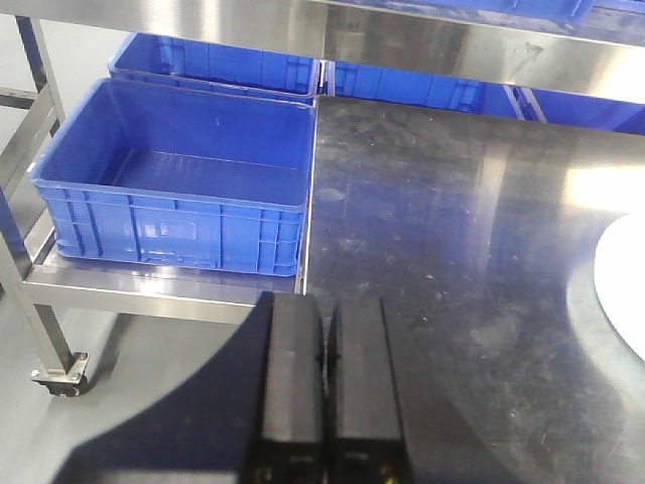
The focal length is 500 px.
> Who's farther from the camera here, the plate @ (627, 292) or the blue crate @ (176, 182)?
The blue crate, by depth.
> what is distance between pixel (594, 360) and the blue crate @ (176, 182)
Close to 84.2 cm.
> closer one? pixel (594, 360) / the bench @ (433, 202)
pixel (594, 360)
